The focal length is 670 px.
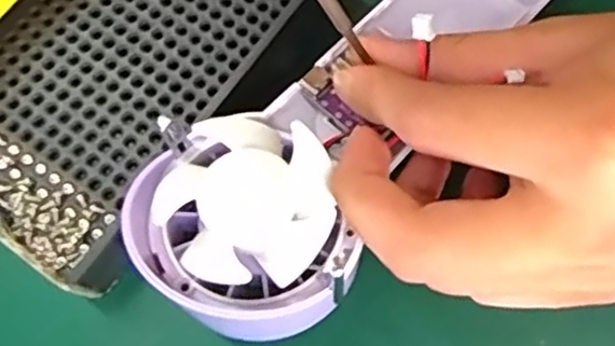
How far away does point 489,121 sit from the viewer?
15.5 cm

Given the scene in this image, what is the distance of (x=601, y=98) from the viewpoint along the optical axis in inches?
5.80

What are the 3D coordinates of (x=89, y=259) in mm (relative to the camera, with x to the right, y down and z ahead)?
(-66, 26, 214)

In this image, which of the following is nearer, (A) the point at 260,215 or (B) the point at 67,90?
(A) the point at 260,215

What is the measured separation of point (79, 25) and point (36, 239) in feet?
0.25

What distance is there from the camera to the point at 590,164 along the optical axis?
14.4cm

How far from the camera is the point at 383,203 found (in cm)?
17.2

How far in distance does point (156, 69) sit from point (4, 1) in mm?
53

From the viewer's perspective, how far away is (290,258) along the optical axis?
180 mm

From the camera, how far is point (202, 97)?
234 millimetres

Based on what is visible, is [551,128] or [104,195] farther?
[104,195]

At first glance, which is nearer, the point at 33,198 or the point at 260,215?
the point at 260,215

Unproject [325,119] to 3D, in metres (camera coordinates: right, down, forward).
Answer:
(0.006, -0.018, 0.219)

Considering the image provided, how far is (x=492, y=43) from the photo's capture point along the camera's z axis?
18.8cm

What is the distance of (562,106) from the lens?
5.87 inches

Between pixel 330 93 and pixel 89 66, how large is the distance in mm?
87

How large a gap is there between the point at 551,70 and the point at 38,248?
16.5 centimetres

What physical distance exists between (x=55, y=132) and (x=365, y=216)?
119mm

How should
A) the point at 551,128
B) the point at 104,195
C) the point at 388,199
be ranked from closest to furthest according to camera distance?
1. the point at 551,128
2. the point at 388,199
3. the point at 104,195

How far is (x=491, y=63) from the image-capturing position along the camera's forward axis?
0.610ft

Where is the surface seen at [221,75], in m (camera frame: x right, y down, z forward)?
(-0.029, -0.034, 0.235)

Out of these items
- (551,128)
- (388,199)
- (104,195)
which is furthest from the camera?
(104,195)
